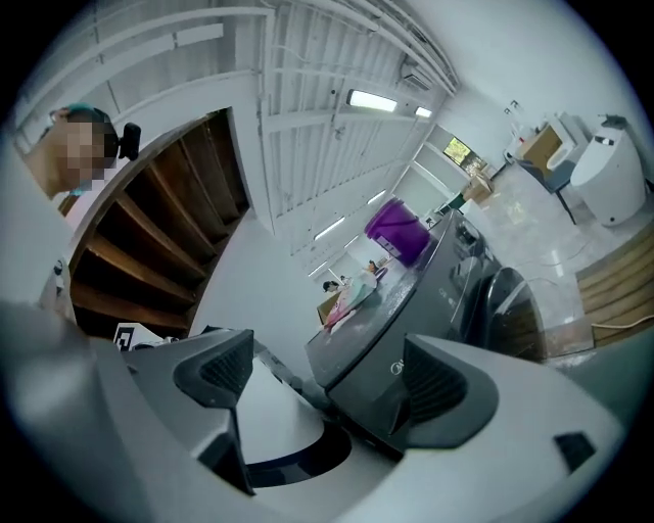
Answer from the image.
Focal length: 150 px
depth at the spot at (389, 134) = 9.4 feet.
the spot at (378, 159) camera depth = 11.7 feet.
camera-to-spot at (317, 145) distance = 6.5 feet.
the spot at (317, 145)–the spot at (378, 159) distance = 7.9 feet.
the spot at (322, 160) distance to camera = 7.7 feet.
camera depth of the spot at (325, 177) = 9.1 feet.
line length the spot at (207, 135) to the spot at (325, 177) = 7.4 feet.
